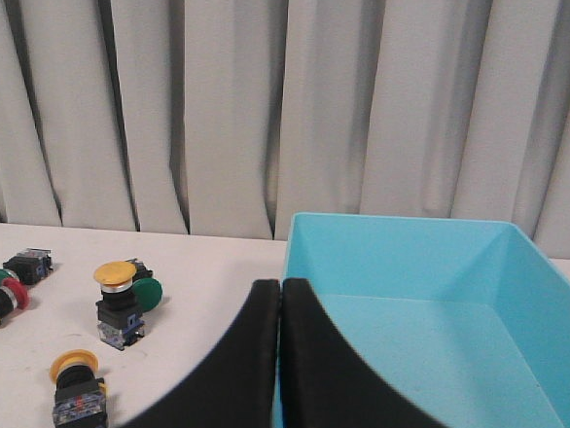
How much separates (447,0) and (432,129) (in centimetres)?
15.1

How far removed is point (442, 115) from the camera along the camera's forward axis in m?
0.610

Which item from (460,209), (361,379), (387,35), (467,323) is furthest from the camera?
(460,209)

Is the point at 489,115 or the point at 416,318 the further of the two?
the point at 489,115

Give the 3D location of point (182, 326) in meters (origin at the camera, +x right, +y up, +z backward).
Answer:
(-0.109, -0.119, -0.513)

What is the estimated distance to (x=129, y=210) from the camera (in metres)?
0.717

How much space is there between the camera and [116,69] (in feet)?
2.075

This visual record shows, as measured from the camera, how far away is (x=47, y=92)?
65.1 centimetres

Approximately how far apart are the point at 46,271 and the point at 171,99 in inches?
10.57

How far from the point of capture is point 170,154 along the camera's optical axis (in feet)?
2.175

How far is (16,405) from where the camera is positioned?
0.404 m

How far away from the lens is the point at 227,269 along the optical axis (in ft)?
2.054

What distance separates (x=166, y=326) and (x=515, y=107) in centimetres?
47.3

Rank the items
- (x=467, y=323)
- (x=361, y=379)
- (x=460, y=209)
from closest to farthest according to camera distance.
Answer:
(x=361, y=379)
(x=467, y=323)
(x=460, y=209)

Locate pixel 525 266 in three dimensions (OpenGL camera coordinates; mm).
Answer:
(235, -50, -475)

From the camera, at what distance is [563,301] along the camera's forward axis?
1.329 ft

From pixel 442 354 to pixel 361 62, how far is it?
1.162ft

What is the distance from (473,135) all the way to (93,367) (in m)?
0.501

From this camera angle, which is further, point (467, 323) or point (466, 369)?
point (467, 323)

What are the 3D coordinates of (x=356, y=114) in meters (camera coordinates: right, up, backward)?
(0.094, 0.131, -0.628)

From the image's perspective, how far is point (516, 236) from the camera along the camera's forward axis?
0.502 m

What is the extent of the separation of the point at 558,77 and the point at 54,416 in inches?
24.76

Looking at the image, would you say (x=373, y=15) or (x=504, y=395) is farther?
(x=373, y=15)
